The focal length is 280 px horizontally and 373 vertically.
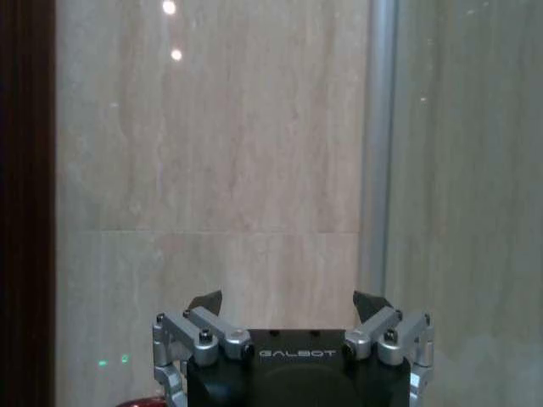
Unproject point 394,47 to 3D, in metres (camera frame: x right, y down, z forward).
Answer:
(0.217, -0.219, 0.494)

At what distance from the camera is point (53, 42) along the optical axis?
367 millimetres

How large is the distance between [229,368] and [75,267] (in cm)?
38.9

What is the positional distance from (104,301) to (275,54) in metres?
0.41

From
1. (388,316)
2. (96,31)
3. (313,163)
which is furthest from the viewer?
(313,163)

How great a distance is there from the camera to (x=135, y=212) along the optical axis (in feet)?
1.38

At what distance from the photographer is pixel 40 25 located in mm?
358

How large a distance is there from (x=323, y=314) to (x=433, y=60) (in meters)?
0.42

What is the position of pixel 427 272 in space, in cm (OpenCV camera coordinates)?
(28.9, 9.0, 51.6)

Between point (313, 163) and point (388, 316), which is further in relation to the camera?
point (313, 163)

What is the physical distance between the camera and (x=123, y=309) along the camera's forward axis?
0.42 meters

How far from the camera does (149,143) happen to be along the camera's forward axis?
42.2cm

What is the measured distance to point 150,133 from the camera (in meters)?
0.42

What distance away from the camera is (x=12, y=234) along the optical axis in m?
0.36

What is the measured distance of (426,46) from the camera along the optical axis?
52.0cm

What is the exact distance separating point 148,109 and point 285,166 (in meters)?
0.23

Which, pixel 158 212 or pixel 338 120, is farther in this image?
pixel 338 120

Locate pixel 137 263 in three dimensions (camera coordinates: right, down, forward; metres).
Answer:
(-0.212, 0.063, 0.424)

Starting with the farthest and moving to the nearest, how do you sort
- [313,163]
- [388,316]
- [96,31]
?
[313,163], [96,31], [388,316]

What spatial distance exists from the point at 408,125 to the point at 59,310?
0.63 m

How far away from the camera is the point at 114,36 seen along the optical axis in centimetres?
40.1

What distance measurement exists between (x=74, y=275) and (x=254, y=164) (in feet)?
0.98

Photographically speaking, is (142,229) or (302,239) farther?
(302,239)
